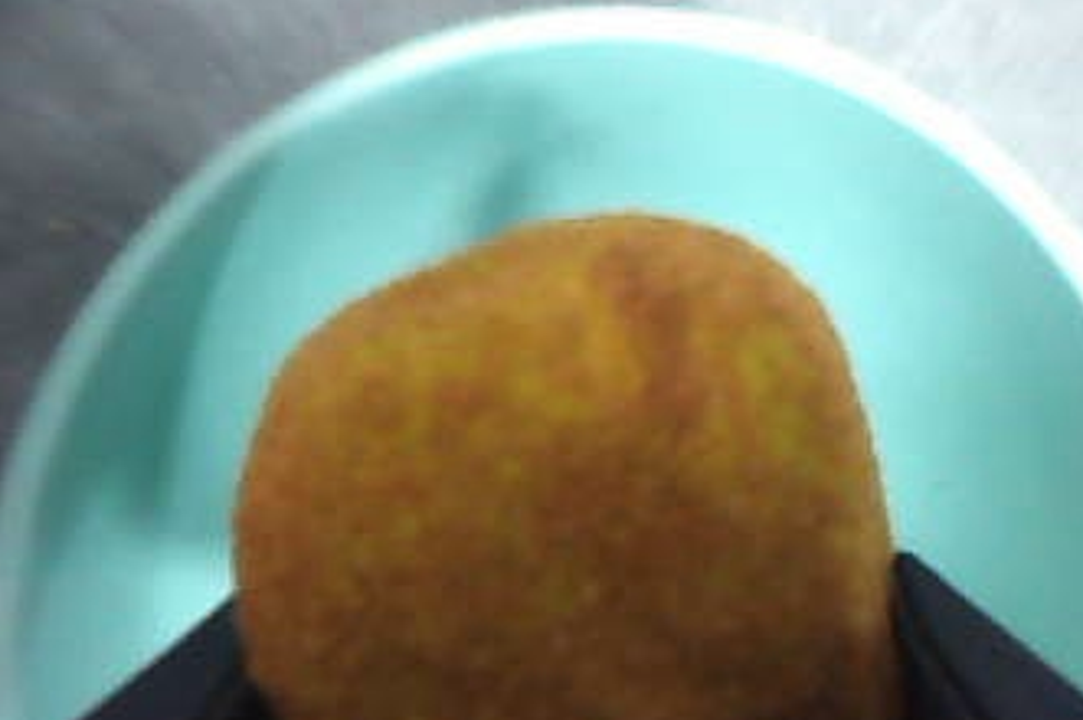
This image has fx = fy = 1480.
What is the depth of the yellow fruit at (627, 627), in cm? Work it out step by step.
Physical size ~ 4.4 cm
Opposite edges: (248, 652), (888, 611)
Size in pixels = sqrt((888 - 248)**2 + (652 - 611)**2) = 641 px
Depth = focal length * physical size / size in pixels = 1480 * 4.4 / 641 = 10.2 cm
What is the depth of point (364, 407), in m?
0.104
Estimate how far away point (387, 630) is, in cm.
9.9
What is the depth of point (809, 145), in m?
0.167
